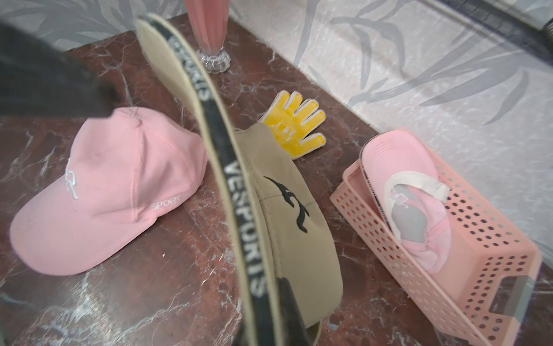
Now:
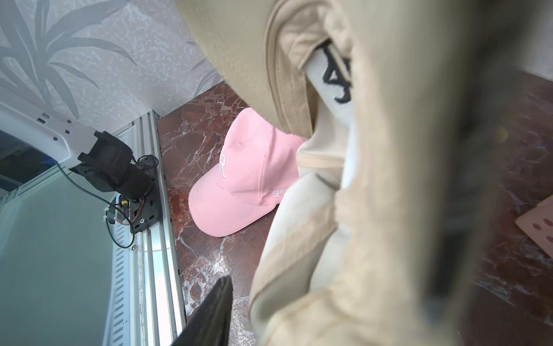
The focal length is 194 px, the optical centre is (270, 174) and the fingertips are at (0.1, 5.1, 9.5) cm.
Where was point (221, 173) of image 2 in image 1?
[70, 193]
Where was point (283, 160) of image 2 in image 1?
[160, 173]
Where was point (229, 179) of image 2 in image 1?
[86, 200]
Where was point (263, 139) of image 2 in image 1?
[132, 151]
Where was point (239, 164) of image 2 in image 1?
[99, 181]
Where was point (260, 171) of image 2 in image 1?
[131, 187]
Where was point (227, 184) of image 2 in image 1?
[83, 205]
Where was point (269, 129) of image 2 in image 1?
[139, 138]
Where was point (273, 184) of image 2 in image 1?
[151, 198]
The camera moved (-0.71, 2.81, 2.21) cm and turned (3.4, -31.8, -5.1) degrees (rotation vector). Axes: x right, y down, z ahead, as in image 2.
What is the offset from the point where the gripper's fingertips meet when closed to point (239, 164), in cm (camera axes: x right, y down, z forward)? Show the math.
In image 1: (99, 181)
Lens distortion: small
Without the rotation = (99, 181) rotated by (-3.4, 31.8, 5.1) degrees = (237, 182)
Disparity in y = 182 - 164 = 18 px
Pixels from centre = 182 - 174 = 8 px
Depth = (focal length * move down - pixels from centre * move ahead) / disparity = (194 * 2.81 - 8 * 2.21) / 18 = (545.14 - 17.68) / 18 = 527.46 / 18 = 29.3 cm
Right of the camera = (x - centre x) * depth / focal length = (239 - 270) * 29.3 / 194 = -4.7 cm
Down from the camera = (y - centre y) * depth / focal length = (164 - 174) * 29.3 / 194 = -1.5 cm
Offset = (right, down, depth) - fingertips = (-4.7, -1.5, 29.3) - (0.1, 5.1, 9.5) = (-4.8, -6.6, 19.8) cm
Between the fingers? no
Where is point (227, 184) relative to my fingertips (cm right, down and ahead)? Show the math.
In image 1: (83, 205)
Lens distortion: small, but non-square pixels can throw off triangulation
Estimated depth ~ 33.2 cm
Right of the camera ~ -7.3 cm
Down from the camera ~ 1.5 cm
Offset = (right, down, depth) - fingertips = (-7.3, 1.5, 33.2) - (0.1, 5.1, 9.5) = (-7.4, -3.6, 23.7) cm
Between the fingers? no
